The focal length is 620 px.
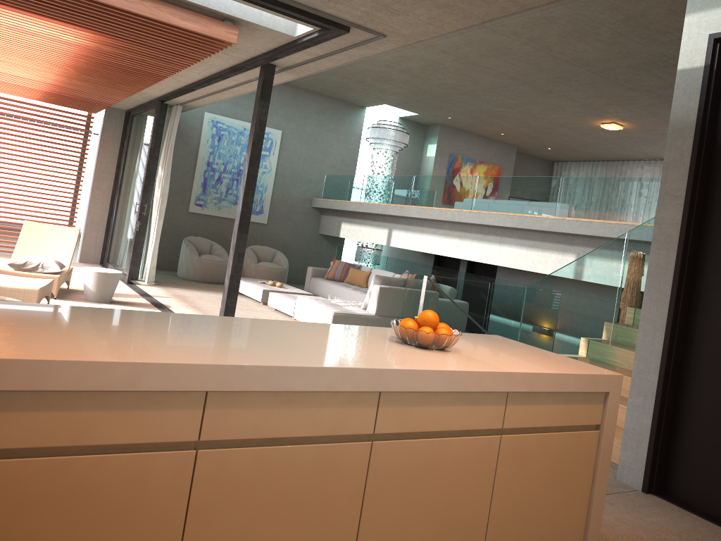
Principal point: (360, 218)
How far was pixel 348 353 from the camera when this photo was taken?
2256mm

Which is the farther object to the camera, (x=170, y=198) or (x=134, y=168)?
(x=170, y=198)

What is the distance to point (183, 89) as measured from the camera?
8.62 meters

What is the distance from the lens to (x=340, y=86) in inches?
509

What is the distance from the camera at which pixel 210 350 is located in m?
1.95

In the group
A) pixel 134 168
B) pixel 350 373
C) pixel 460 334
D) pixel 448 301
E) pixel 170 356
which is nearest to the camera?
pixel 170 356

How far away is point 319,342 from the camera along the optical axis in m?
2.38

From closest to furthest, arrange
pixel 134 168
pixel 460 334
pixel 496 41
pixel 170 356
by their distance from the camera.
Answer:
pixel 170 356
pixel 460 334
pixel 496 41
pixel 134 168

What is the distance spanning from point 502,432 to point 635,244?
4365 mm

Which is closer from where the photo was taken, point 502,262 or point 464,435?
point 464,435

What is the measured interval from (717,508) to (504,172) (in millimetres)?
13132

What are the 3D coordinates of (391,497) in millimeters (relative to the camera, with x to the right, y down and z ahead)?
(107, 978, 2179)

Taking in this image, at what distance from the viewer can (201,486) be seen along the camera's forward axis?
181cm

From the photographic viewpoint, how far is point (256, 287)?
32.4ft

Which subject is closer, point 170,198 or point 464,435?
point 464,435

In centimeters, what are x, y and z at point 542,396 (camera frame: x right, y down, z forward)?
(75, 73, 255)

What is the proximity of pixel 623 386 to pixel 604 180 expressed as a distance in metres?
3.35

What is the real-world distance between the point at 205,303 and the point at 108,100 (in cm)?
357

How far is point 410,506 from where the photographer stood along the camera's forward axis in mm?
2225

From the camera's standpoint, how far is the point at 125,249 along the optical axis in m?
10.2

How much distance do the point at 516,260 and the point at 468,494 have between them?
690 cm

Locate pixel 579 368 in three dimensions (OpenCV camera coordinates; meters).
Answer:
(0.97, 0.67, 2.77)

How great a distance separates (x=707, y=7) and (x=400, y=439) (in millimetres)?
3580
